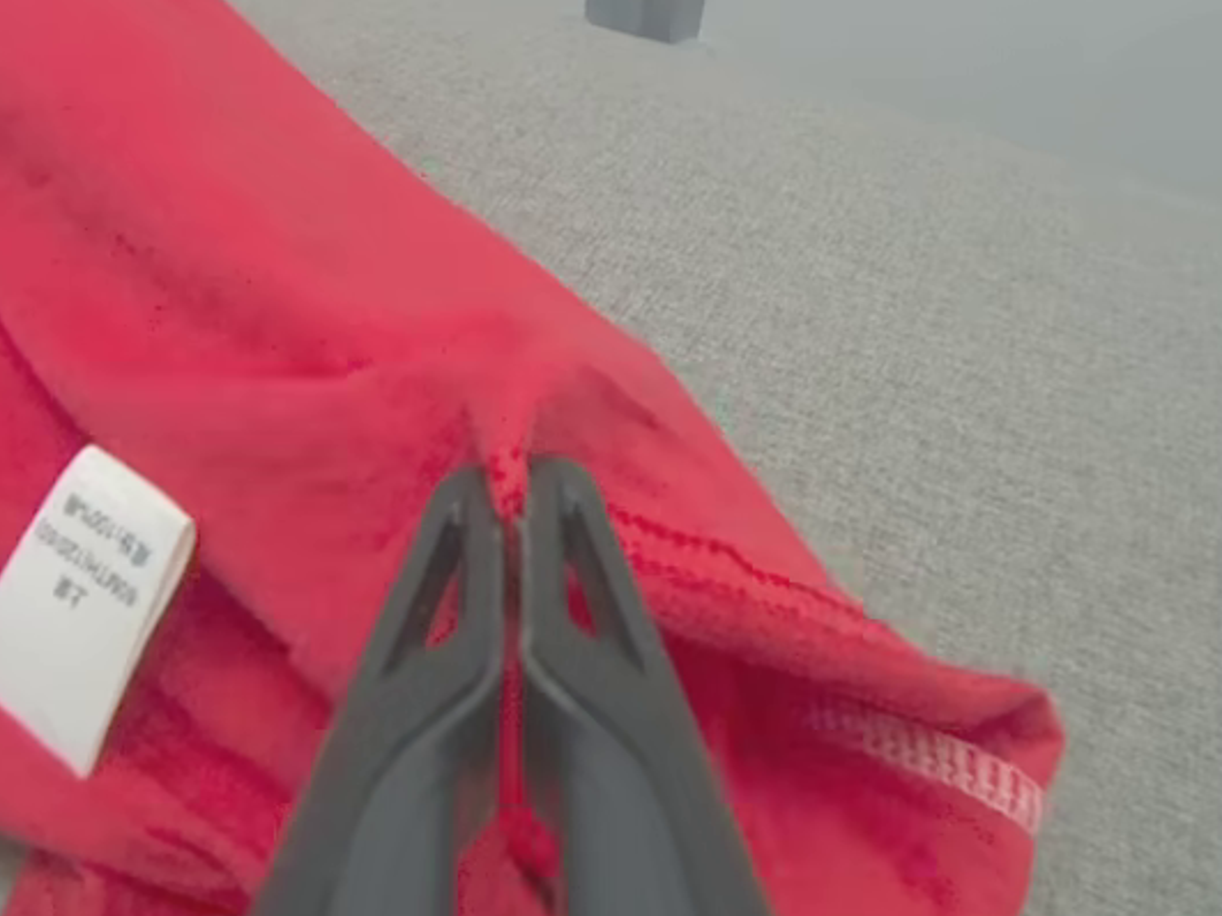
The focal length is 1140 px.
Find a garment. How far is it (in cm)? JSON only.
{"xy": [40, 233], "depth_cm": 17.0}
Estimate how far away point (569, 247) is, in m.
0.26
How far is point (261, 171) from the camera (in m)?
0.17
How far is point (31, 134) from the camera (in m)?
0.18
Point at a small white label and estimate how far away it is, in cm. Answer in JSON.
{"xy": [100, 555], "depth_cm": 13.0}
